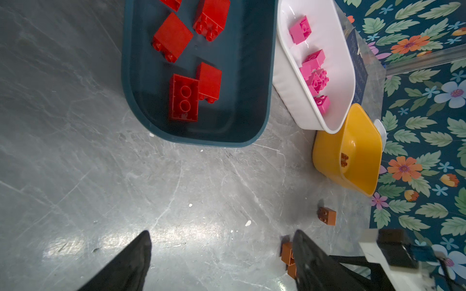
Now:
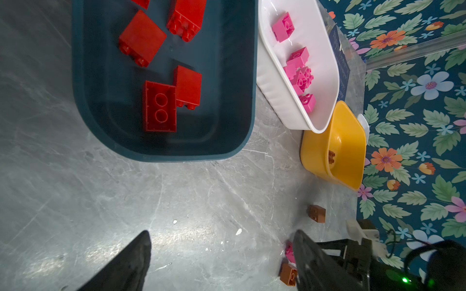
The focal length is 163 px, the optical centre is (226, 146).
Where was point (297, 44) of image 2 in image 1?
[313, 46]
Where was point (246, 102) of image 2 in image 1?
[262, 97]
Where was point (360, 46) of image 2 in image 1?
[379, 51]
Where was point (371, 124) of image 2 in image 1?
[389, 131]
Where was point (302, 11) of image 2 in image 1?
[319, 15]
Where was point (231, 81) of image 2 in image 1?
[249, 78]
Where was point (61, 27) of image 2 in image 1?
[108, 26]
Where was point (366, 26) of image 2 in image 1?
[387, 31]
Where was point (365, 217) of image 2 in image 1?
[379, 227]
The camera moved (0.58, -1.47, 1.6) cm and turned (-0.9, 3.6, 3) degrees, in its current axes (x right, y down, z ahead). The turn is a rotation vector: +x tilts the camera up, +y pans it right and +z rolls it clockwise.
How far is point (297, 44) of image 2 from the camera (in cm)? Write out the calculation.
Same point in image 1: (313, 46)
Lens distortion: small, but non-square pixels can throw off triangulation
Depth by eye ≈ 34.1 cm
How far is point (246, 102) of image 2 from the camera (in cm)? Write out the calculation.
Same point in image 1: (262, 97)
Lens distortion: small
Corrected for the turn = (262, 97) rotated by (0.9, -3.6, -3) degrees = (249, 93)
Parallax in y = 93 - 102 = -9 px, too small to triangulate
Depth by eye ≈ 19.8 cm
